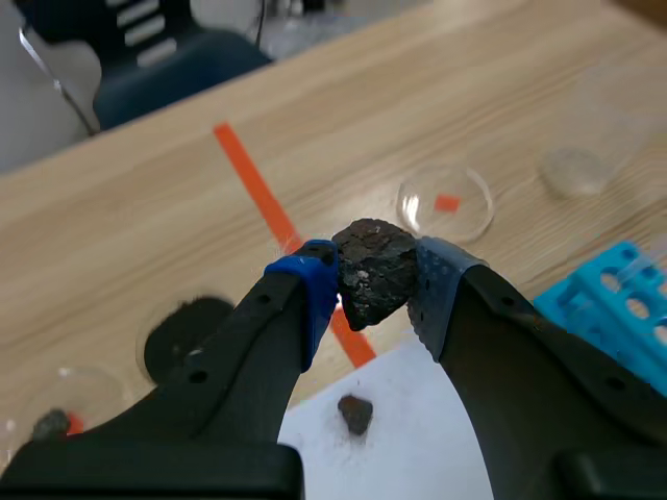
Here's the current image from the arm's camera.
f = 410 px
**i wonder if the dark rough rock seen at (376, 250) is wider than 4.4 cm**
No.

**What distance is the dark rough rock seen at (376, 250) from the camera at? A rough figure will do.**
15 cm.

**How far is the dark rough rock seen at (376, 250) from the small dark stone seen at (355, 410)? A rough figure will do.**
18 cm.

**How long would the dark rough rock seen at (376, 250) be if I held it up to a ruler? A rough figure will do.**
4 cm.

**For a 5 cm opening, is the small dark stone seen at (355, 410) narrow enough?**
Yes.

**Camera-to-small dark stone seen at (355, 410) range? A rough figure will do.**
29 cm.

